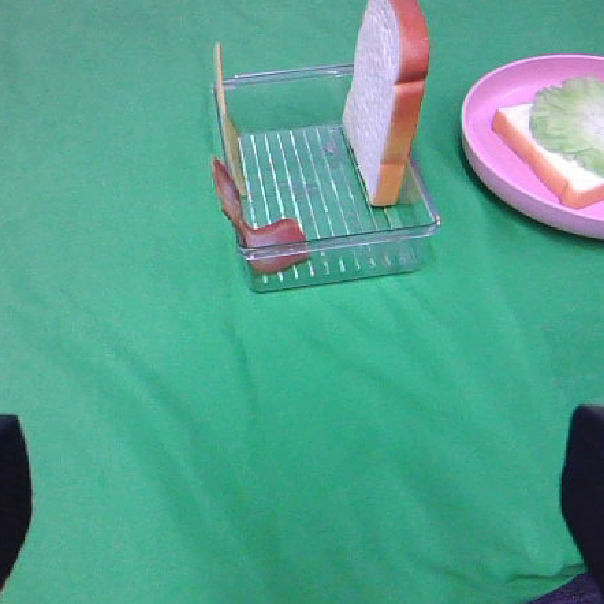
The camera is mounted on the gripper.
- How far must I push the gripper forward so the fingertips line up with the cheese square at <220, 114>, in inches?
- approximately 15.9 inches
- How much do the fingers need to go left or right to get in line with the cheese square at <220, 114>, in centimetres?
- 5.0 centimetres to the left
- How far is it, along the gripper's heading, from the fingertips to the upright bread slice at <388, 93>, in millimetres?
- approximately 363 millimetres
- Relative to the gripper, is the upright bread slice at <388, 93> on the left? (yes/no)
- no
